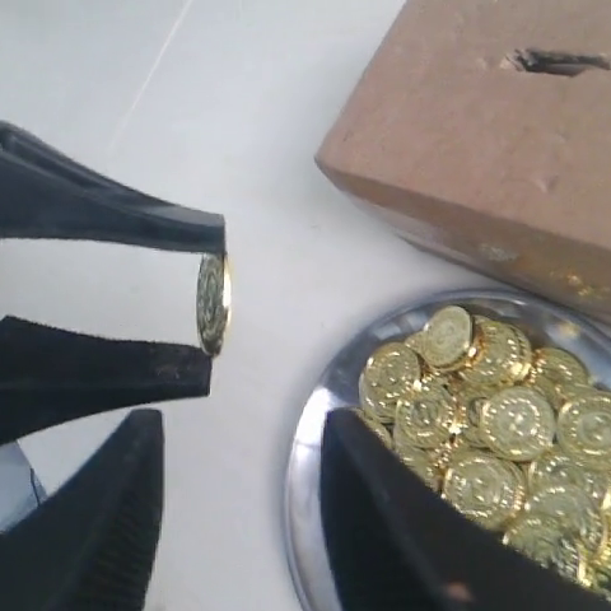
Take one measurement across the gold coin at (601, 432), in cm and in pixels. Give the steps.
Physical span ≈ 3.2 cm
Endpoints: (601, 391), (601, 469)
Span in pixels = 469 − 391 = 78 px
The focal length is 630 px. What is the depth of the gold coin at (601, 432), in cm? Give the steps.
Depth = focal length × physical span / span in pixels = 630 × 3.2 / 78 = 25.8 cm
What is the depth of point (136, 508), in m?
0.095
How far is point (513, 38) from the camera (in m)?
0.265
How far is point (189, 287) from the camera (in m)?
0.561
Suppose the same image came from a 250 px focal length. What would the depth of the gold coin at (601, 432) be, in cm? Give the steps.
Depth = focal length × physical span / span in pixels = 250 × 3.2 / 78 = 10.3 cm
